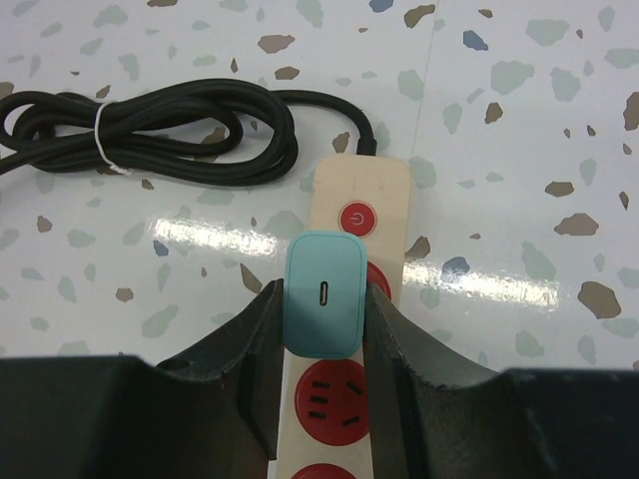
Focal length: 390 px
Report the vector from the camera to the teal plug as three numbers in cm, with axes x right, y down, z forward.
[-0.1, 1.0, 13.1]
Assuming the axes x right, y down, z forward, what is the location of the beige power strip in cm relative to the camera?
[1.5, -2.4, 18.0]
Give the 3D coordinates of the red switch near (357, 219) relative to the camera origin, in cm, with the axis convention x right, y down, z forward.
[1.4, -1.2, 17.9]
